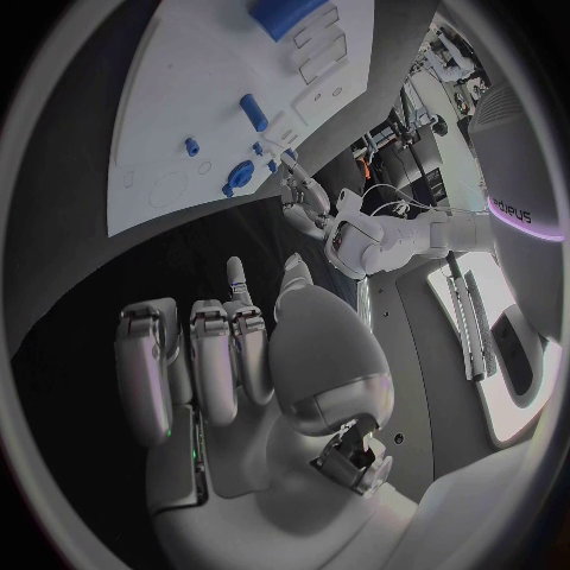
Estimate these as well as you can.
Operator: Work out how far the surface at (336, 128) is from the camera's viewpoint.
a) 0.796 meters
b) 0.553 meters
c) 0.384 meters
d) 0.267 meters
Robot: c
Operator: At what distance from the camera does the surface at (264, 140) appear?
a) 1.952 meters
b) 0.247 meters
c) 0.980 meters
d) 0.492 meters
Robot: b
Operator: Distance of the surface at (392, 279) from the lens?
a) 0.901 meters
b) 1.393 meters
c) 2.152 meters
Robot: c
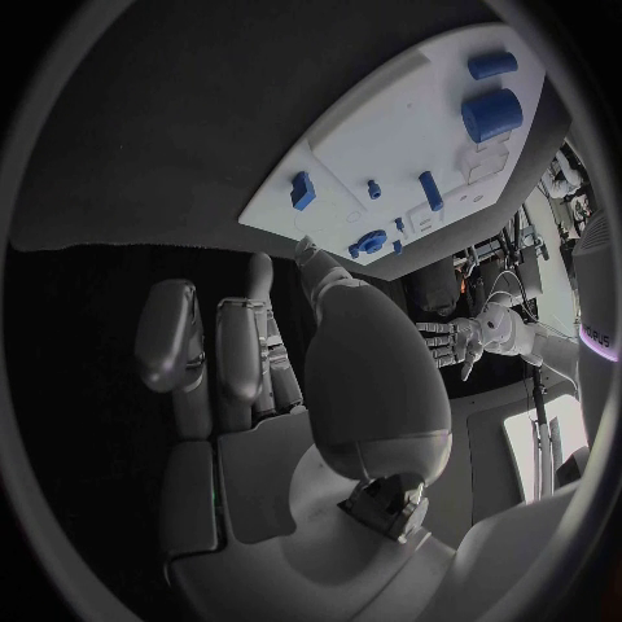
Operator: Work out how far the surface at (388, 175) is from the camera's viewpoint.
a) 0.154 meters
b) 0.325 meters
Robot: a
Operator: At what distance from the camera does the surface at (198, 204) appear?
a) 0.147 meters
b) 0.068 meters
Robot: a
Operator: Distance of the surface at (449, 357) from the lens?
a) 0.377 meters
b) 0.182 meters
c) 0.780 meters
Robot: a
